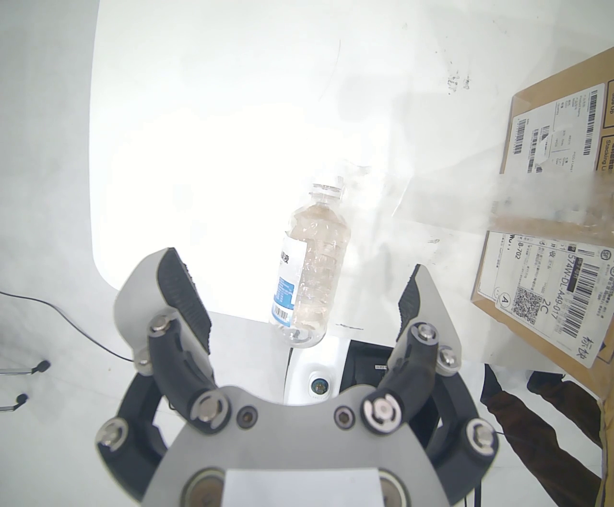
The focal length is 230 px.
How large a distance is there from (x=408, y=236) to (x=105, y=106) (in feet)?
1.287

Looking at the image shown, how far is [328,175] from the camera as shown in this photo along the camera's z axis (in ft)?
0.837

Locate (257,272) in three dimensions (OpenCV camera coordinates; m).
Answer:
(-0.051, 0.023, 0.292)

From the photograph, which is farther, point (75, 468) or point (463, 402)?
point (75, 468)

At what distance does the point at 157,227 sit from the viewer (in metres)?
0.289

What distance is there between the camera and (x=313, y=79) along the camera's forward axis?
233mm

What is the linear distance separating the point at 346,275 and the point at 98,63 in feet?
1.277

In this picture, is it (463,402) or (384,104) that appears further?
(384,104)

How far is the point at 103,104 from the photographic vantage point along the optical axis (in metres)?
0.255

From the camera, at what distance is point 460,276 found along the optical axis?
0.271 metres

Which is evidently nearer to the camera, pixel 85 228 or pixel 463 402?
pixel 463 402

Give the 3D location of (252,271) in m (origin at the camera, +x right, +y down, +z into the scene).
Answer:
(-0.058, 0.022, 0.292)

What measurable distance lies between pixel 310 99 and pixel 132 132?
8.36 inches

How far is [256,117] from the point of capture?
0.810ft

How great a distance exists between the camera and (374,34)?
0.217m

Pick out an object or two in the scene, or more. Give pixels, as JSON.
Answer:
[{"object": "clear plastic bottle", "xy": [313, 268]}]

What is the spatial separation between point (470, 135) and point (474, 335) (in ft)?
0.792

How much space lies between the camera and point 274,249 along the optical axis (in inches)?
11.11
